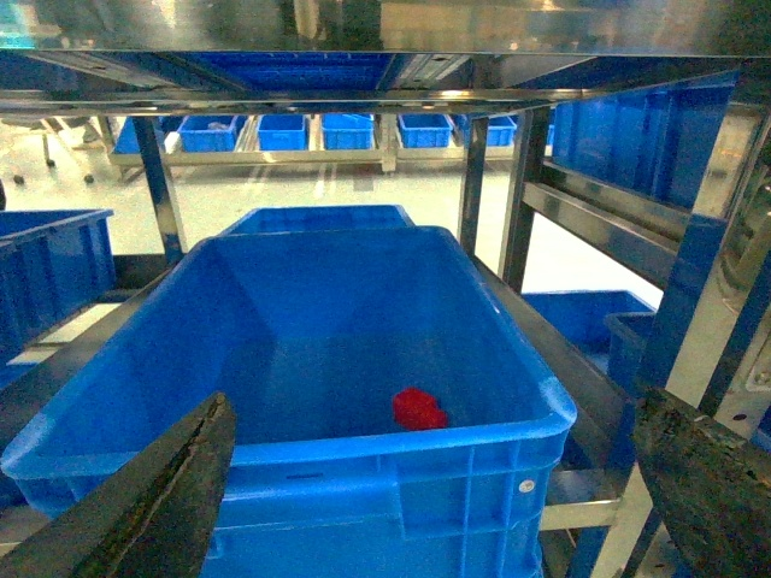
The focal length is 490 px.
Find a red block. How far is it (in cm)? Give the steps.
Pixel: (418, 408)
Endpoints: (393, 408), (440, 408)
Size in pixels = 440 − 393 = 47 px
Real size ≈ 5.1 cm
Depth = focal length × real size / size in pixels = 490 × 5.1 / 47 = 53.2 cm
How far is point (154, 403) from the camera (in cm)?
42.2
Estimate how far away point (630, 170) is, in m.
0.756
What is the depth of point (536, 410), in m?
0.310
